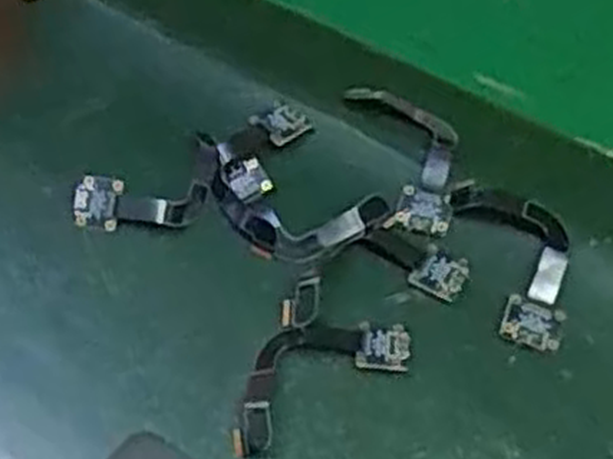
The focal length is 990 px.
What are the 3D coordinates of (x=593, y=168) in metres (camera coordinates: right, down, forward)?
(0.116, -0.025, 0.413)

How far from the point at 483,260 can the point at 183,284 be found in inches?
4.55

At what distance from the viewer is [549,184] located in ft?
1.306

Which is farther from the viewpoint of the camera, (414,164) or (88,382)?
(414,164)

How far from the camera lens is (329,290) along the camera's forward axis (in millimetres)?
378

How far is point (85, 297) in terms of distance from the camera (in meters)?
0.382

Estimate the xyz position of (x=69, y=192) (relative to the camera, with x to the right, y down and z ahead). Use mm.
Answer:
(-97, -15, 404)

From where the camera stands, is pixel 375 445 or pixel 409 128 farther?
pixel 409 128

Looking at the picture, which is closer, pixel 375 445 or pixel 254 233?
pixel 375 445

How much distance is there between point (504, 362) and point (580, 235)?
6.0 cm

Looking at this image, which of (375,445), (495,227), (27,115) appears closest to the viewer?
(375,445)

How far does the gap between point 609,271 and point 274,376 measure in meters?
0.131

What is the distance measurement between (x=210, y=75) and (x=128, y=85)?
1.50 inches

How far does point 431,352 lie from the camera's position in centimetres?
36.6

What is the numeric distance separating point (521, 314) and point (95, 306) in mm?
160

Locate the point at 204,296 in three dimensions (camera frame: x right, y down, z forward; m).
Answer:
(-0.039, 0.026, 0.381)

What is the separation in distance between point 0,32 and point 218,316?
0.192 m

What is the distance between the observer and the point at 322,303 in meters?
0.376

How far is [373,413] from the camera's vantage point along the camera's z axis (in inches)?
13.96

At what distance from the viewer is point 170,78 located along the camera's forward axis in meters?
0.446

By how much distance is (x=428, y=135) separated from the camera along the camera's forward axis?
412mm

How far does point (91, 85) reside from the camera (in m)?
0.448

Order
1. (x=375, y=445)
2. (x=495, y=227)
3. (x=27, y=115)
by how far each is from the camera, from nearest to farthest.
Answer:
(x=375, y=445) < (x=495, y=227) < (x=27, y=115)
